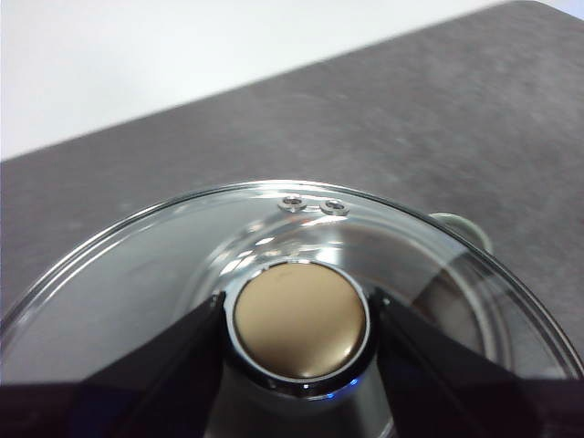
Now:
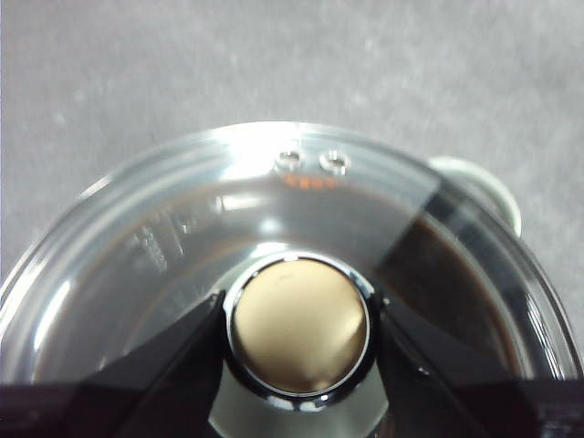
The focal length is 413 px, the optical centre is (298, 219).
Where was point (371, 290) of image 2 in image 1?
on the gripper
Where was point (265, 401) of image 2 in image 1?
moved
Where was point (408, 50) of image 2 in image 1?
[431, 141]
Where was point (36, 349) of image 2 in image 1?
hidden
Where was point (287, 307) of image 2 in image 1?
moved
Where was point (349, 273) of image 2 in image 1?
moved
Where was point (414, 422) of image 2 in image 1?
on the gripper
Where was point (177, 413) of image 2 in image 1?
on the gripper
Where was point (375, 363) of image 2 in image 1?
on the gripper
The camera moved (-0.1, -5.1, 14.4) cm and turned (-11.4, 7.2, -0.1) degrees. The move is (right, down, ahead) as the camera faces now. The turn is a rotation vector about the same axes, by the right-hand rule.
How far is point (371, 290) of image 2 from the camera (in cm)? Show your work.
Match in image 1: it moves with the camera, so can't triangulate
Estimated depth ~ 12.8 cm
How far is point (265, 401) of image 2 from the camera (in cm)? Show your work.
Match in image 1: it moved, so can't triangulate
Estimated depth ~ 10.7 cm
